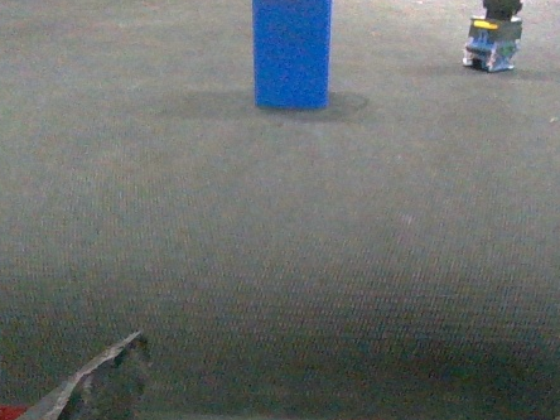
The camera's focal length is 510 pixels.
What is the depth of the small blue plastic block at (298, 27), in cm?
30.6
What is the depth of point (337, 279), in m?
0.189
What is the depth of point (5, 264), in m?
0.193
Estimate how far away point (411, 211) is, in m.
0.228
